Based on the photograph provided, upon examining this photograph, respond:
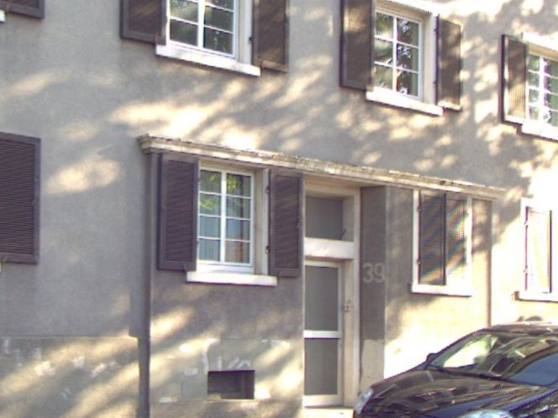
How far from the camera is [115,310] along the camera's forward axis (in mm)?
10134

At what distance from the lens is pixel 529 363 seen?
9.16m

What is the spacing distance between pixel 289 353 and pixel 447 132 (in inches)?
195

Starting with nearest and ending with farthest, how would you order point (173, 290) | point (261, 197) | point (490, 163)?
point (173, 290)
point (261, 197)
point (490, 163)

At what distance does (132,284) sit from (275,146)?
2.85 meters

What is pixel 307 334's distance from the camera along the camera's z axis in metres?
12.8

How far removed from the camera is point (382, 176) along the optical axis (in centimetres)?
1330

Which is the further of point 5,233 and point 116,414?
point 116,414

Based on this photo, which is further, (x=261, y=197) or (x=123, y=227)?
(x=261, y=197)

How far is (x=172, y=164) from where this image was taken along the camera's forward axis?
10.7 metres

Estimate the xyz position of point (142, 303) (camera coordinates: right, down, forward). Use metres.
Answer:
(-1.74, 1.14, 10.36)

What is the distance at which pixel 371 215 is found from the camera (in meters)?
13.2

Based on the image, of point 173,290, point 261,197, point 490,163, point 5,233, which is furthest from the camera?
point 490,163

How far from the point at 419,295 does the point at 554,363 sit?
3.93m

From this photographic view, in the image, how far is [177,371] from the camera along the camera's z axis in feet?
34.5

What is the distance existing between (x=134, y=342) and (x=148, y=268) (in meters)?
0.93

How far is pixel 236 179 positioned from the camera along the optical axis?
40.2ft

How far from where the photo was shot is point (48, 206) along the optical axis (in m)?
9.70

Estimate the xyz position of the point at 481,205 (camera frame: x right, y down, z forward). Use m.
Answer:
(3.33, -0.01, 14.77)

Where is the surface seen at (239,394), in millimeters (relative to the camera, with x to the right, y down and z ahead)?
(-527, 2408, 11115)

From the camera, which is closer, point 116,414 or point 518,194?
point 116,414

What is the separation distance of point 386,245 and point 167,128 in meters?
4.16

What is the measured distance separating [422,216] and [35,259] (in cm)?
665
